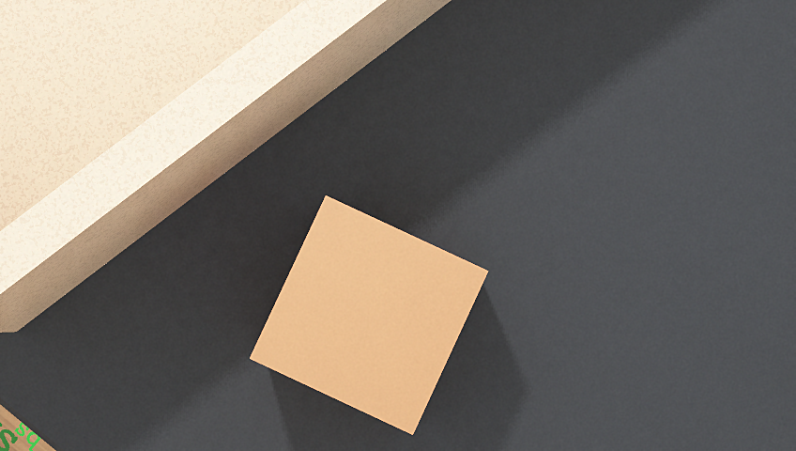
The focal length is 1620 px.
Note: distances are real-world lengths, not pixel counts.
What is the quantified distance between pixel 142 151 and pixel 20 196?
87 millimetres

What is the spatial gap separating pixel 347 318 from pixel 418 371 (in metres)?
0.02

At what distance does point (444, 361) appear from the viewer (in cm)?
44.2

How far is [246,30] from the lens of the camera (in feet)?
1.62

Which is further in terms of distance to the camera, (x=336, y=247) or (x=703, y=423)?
(x=703, y=423)

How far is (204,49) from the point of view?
0.49 metres

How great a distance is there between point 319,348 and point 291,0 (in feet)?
0.38

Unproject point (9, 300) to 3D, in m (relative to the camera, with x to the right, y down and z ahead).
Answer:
(-0.104, 0.020, 0.435)

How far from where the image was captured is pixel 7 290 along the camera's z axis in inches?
16.56

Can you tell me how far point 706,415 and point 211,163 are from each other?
16.7 cm

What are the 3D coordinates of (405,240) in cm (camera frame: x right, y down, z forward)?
(0.2, 0.4, 44.4)

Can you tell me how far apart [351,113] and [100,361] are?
0.11m

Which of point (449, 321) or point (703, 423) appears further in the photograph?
point (703, 423)

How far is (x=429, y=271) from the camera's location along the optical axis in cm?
44.4

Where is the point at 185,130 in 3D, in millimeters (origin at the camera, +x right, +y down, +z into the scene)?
(-55, -25, 420)

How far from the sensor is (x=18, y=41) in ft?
1.62

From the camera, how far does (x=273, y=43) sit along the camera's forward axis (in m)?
0.42

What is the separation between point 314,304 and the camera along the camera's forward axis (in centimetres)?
44.3

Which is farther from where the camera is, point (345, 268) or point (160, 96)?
point (160, 96)

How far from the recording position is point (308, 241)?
0.44 meters

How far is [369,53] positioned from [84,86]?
88mm
